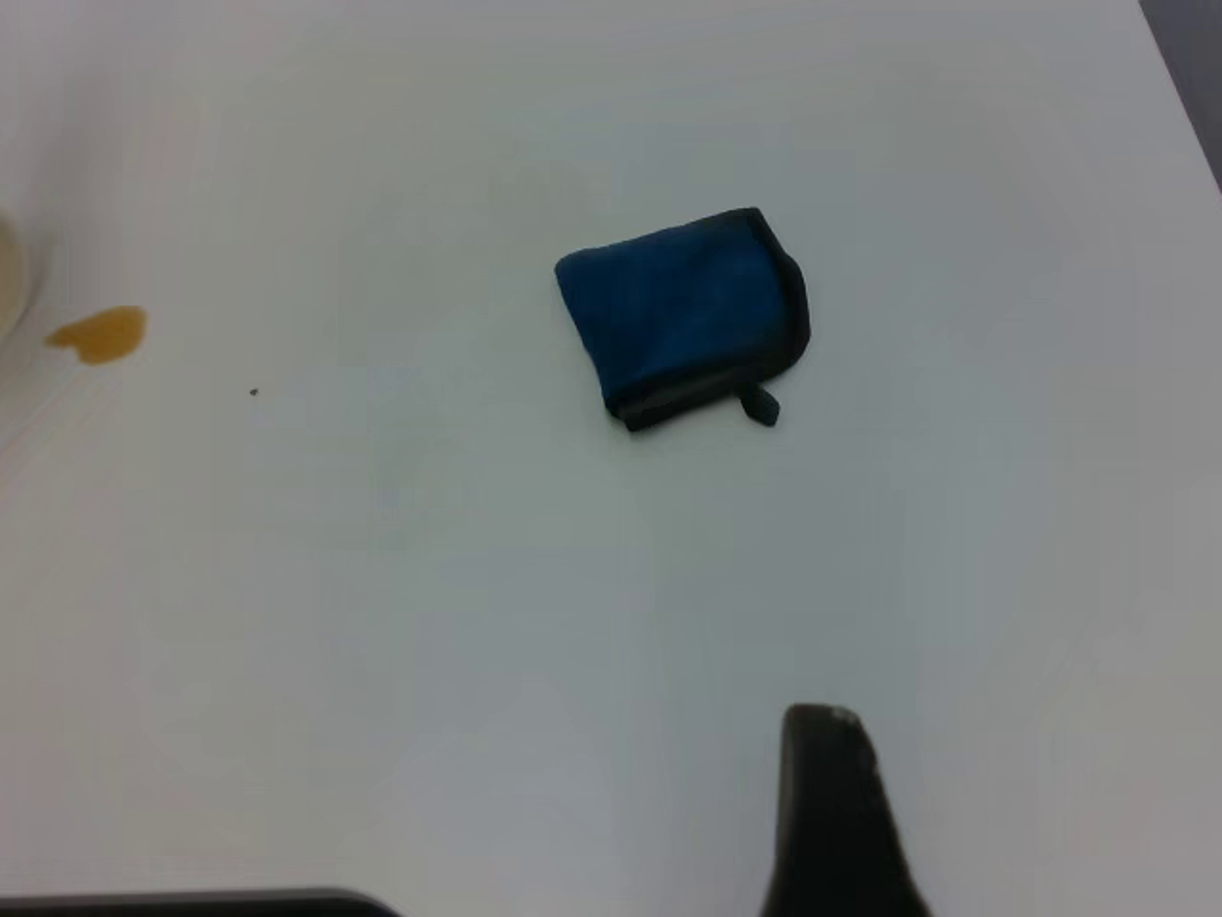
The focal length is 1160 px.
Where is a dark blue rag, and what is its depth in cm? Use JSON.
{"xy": [690, 314], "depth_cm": 57.2}
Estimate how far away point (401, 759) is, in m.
0.479
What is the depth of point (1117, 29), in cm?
69.4
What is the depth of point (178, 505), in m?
0.549
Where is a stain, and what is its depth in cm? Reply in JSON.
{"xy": [107, 335], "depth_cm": 60.5}
